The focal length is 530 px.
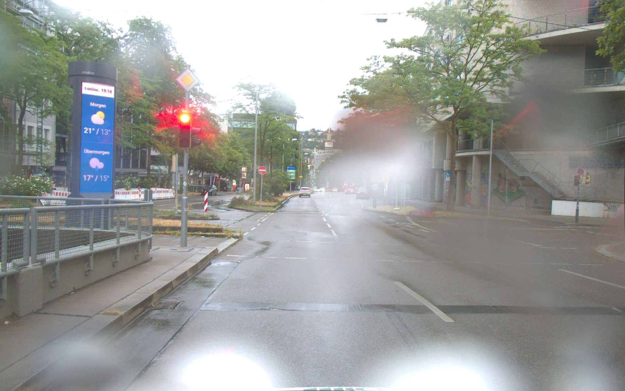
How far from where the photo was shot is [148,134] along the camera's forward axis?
179ft

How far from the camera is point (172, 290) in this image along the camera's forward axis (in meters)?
8.04

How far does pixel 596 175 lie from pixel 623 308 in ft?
116

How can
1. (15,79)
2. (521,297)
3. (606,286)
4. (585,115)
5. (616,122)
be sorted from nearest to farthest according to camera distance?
1. (521,297)
2. (606,286)
3. (15,79)
4. (616,122)
5. (585,115)

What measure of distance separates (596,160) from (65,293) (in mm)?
39811

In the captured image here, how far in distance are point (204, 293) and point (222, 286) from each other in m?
0.59

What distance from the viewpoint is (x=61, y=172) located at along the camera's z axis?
53540 millimetres

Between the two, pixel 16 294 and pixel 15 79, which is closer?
pixel 16 294

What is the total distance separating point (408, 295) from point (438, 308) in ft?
3.16

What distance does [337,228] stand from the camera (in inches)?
892

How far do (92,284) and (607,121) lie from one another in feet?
145

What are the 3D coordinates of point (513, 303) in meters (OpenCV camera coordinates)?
(2.84, 1.53, 7.62)

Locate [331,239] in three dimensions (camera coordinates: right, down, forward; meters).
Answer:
(0.47, 1.49, 17.30)

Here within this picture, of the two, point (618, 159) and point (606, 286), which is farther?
point (618, 159)

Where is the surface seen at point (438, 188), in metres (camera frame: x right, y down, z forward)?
(15.46, -0.47, 66.93)

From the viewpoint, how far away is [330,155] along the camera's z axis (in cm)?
4179

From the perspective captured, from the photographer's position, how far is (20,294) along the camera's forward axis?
5599 mm

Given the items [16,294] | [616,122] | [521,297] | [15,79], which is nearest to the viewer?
[16,294]

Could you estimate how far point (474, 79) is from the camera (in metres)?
37.8

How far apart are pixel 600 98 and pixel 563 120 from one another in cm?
1360

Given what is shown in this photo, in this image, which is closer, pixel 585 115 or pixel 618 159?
pixel 618 159

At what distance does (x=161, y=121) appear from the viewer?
6196cm

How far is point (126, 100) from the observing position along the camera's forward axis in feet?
182
